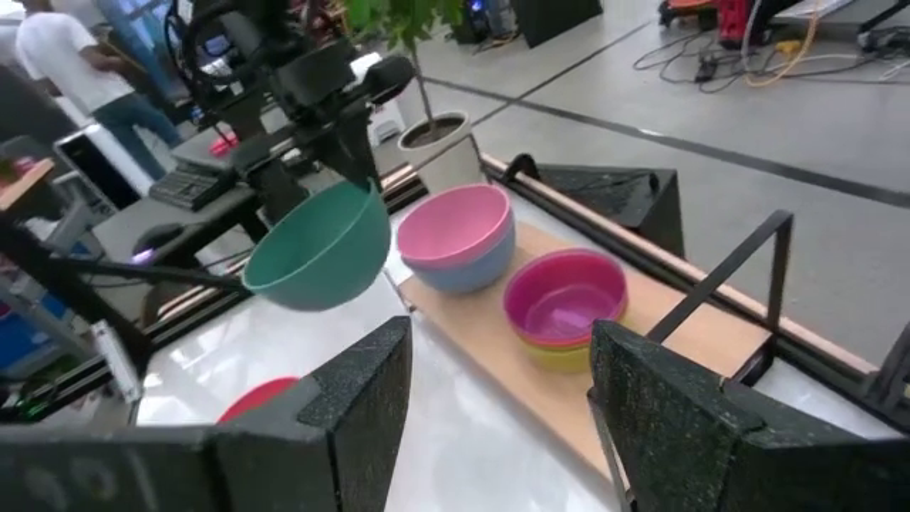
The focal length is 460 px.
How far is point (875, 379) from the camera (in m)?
0.37
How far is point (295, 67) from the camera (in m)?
0.38
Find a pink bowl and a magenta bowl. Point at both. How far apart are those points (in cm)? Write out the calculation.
Pink bowl: at (457, 225), depth ≈ 61.8 cm
Magenta bowl: at (566, 289), depth ≈ 49.6 cm
Difference across the image ≈ 14.2 cm
Depth difference = 61.8 - 49.6 = 12.2 cm
Straight-line distance = sqrt(difference across the image^2 + depth difference^2) = sqrt(14.2^2 + 12.2^2) = 18.7 cm
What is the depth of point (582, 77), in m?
3.46
